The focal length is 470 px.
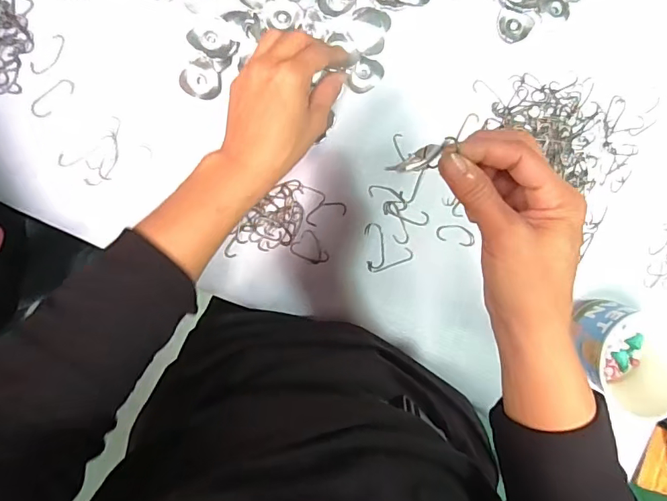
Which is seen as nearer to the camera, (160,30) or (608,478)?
(608,478)

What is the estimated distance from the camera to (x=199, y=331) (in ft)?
1.475

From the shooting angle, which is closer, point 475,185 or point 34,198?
point 475,185

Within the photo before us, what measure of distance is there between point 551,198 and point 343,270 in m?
0.239

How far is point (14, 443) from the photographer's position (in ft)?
0.838

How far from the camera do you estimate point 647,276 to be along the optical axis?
45.7 cm

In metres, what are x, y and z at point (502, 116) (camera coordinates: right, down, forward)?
(0.167, -0.132, 0.432)

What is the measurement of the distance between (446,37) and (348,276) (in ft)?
0.813

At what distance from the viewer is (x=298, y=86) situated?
31.7 cm

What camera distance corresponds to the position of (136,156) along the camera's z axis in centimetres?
42.9

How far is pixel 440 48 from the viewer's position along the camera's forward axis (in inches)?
16.63

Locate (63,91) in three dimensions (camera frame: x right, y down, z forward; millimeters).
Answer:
(-234, -142, 422)

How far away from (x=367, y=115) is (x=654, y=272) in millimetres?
339

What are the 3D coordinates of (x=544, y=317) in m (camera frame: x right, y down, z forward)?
(0.111, 0.034, 0.237)

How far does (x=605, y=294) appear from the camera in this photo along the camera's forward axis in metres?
0.460

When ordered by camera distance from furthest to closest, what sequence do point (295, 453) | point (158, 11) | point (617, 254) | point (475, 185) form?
point (617, 254) → point (158, 11) → point (295, 453) → point (475, 185)

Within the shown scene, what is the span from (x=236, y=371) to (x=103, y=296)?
120mm

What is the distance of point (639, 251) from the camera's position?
1.488 ft

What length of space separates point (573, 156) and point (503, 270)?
268mm

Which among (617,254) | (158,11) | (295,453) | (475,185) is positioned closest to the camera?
(475,185)

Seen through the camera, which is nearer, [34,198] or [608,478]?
[608,478]

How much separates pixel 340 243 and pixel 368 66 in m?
0.169

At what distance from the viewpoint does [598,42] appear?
0.423m
